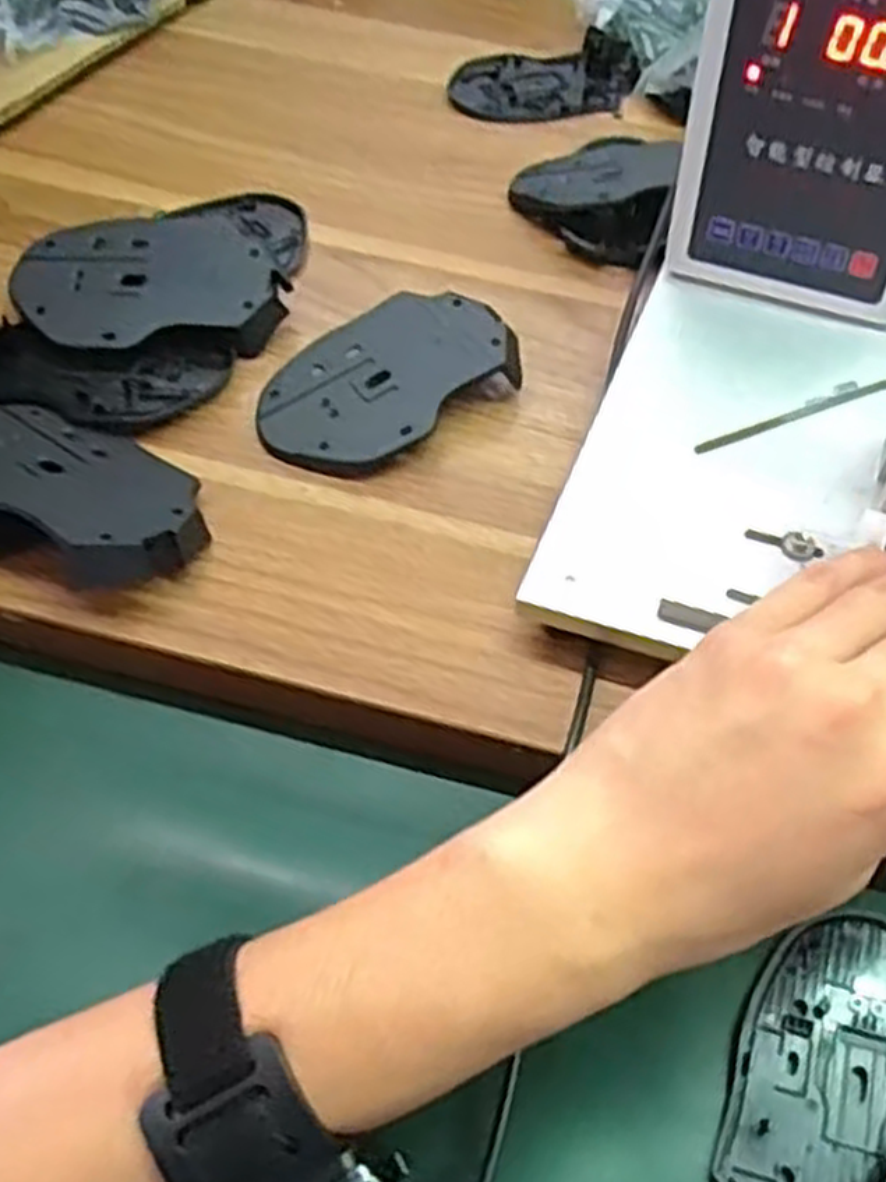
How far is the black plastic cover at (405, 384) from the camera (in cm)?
45.7
